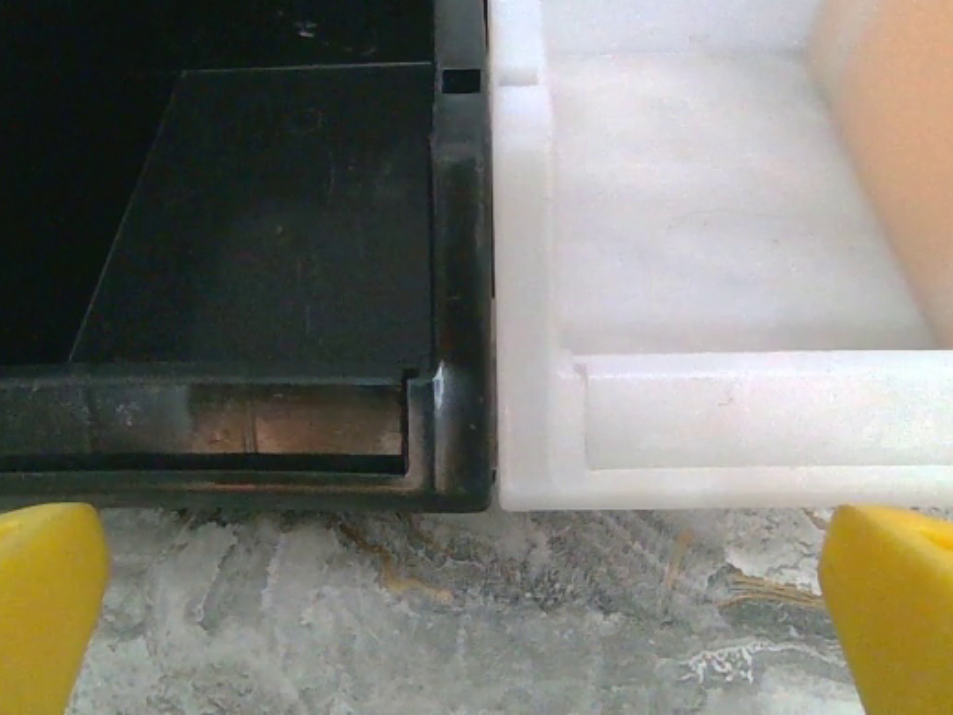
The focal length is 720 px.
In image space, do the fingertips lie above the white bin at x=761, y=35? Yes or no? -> No.
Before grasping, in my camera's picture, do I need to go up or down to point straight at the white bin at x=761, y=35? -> Up.
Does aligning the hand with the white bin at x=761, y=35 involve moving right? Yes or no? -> Yes.
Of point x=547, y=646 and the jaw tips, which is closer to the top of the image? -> The jaw tips.
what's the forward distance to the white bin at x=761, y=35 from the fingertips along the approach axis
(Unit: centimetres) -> About 19.4 cm.
